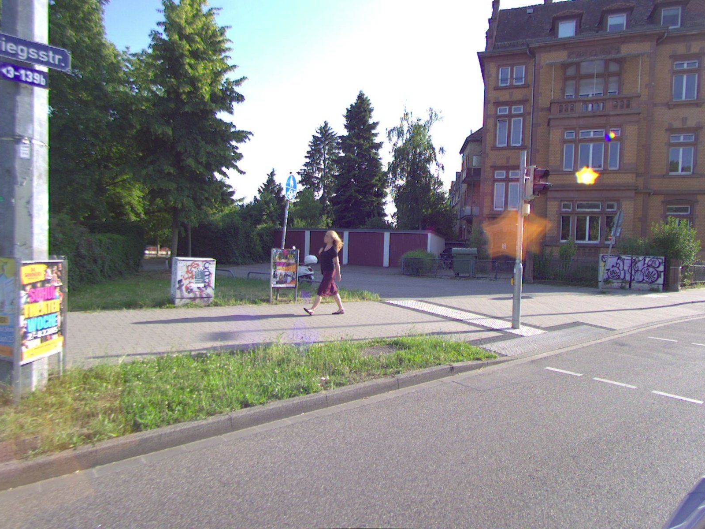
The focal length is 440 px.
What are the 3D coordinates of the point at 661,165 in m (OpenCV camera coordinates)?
(16.46, -5.10, 22.74)

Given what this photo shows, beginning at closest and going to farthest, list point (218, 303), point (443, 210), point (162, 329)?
1. point (162, 329)
2. point (218, 303)
3. point (443, 210)

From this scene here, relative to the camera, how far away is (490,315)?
9825mm

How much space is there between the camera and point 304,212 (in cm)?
3800

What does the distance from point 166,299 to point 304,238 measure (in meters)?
21.6

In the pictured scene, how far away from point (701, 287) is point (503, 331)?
1560 cm

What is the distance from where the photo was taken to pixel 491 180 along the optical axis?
85.3ft

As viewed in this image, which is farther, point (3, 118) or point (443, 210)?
point (443, 210)

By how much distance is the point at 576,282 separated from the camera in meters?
18.9

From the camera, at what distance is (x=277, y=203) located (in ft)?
227

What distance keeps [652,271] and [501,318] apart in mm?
12029

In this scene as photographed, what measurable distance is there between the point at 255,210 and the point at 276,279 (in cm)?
5631

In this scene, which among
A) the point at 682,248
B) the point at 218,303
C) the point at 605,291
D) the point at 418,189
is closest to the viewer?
the point at 218,303

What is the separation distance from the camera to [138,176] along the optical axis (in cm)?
1598

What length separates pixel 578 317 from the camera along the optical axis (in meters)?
10.3

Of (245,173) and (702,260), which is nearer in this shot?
(245,173)

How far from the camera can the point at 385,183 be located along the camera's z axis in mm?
45184

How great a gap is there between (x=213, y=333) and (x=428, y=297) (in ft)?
22.9

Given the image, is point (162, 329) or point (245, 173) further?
point (245, 173)

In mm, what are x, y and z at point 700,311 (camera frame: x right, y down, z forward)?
(10042, 1301, 12323)

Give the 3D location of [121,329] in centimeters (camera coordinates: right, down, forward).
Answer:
(-353, 95, 682)

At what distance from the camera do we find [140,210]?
29129 millimetres

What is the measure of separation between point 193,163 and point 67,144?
4258 mm
